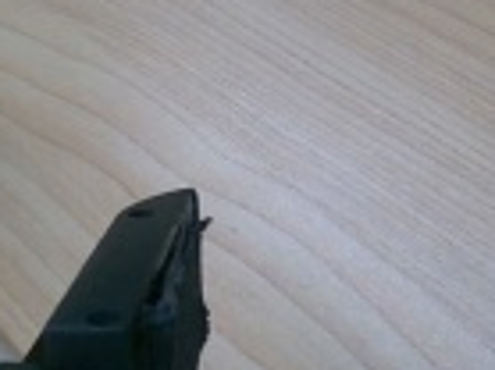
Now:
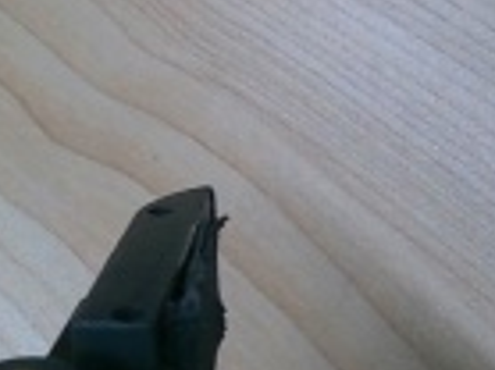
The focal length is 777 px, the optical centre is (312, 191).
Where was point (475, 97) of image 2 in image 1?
[463, 193]
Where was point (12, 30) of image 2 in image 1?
[118, 138]
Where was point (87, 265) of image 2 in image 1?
hidden
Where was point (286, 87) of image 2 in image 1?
[328, 183]
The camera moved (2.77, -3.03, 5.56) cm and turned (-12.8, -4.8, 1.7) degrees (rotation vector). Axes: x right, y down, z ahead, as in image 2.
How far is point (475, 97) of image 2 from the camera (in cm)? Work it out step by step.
Match in image 1: (463, 193)
Lens distortion: small
Corrected for the turn = (463, 193) rotated by (12.8, 4.8, -1.7) degrees = (534, 9)
Disparity in y = 9 - 97 = -88 px
Pixels from centre = 9 - 191 = -182 px
Depth = (focal length * move down - pixels from centre * move ahead) / disparity = (777 * (-3.03) - (-182) * 5.56) / (-88) = (-2354.31 - (-1011.92)) / (-88) = -1342.39 / (-88) = 15.3 cm
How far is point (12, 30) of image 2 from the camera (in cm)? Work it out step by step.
Match in image 1: (118, 138)
Lens distortion: small
Corrected for the turn = (118, 138) rotated by (12.8, 4.8, -1.7) degrees = (176, -35)
Disparity in x = 176 - 12 = 164 px
Pixels from centre = 176 - 312 = -136 px
Depth = (focal length * move right - pixels from centre * move ahead) / disparity = (777 * 2.77 - (-136) * 5.56) / 164 = (2152.29 - (-756.16)) / 164 = 2908.45 / 164 = 17.7 cm
